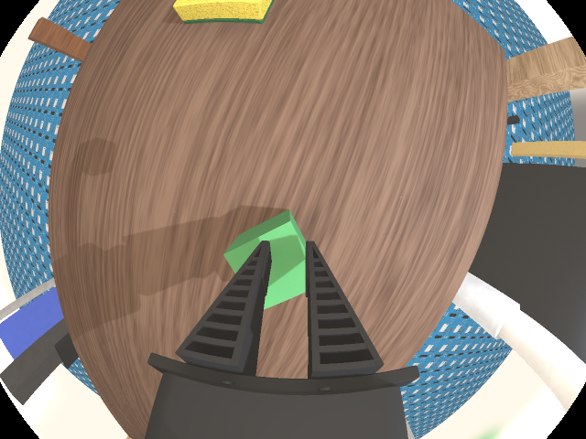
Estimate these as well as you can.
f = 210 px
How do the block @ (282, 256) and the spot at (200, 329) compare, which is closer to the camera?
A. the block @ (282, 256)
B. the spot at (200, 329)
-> B
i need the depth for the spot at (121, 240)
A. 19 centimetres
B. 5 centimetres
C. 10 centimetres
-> A
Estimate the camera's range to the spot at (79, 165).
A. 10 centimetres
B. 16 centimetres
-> B
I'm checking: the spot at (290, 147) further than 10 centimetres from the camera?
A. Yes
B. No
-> A
